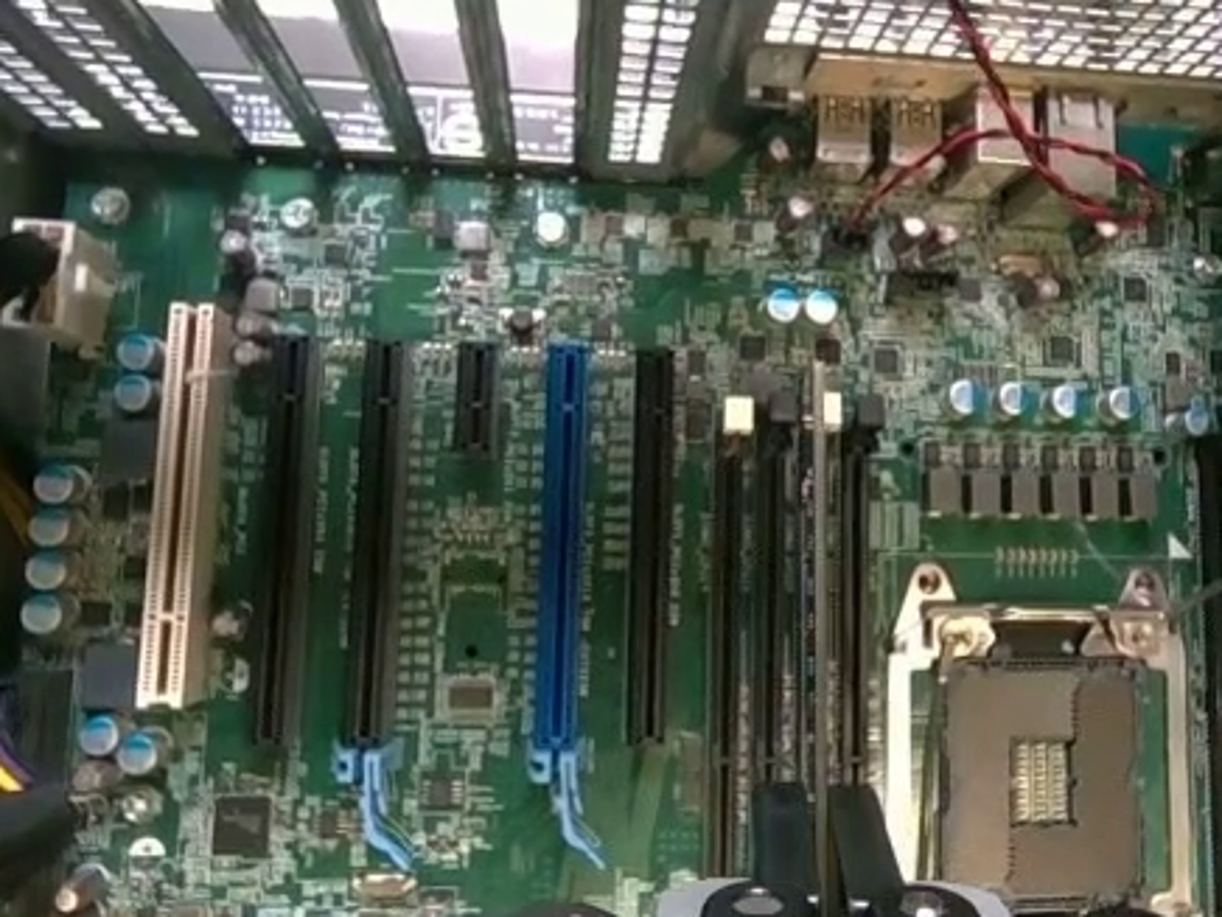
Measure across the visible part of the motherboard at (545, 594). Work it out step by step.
Real size ≈ 27.5 cm
Edge pixels: (22, 614), (1207, 571)
Size in the image = √((1207 − 22)² + (614 − 571)²) = 1186 px
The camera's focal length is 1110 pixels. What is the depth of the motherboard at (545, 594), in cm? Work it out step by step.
Depth = focal length × real size / size in the image = 1110 × 27.5 / 1186 = 25.7 cm
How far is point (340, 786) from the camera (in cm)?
24.4
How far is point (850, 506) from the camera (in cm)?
26.4
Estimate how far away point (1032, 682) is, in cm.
26.7
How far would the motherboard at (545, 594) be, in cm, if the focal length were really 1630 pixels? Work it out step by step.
Depth = focal length × real size / size in the image = 1630 × 27.5 / 1186 = 37.8 cm
